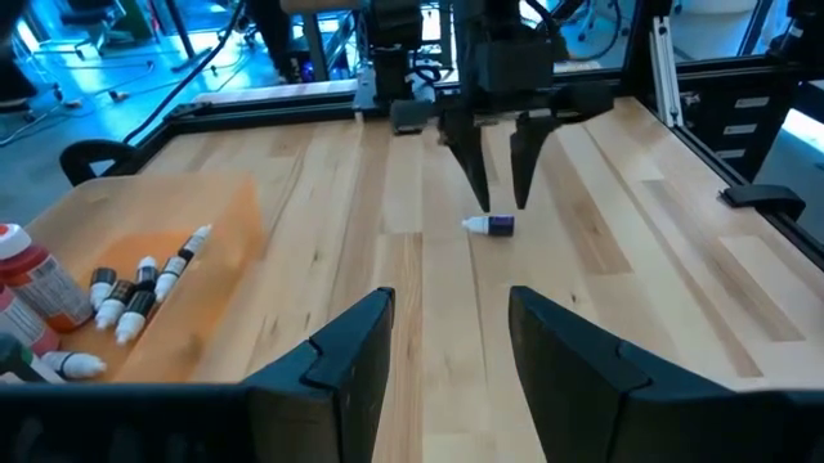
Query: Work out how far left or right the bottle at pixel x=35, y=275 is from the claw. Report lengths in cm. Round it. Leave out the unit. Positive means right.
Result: -30
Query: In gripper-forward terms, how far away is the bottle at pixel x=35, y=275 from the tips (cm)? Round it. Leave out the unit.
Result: 19
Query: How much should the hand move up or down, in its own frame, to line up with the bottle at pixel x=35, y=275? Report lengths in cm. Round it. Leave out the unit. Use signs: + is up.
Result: -8
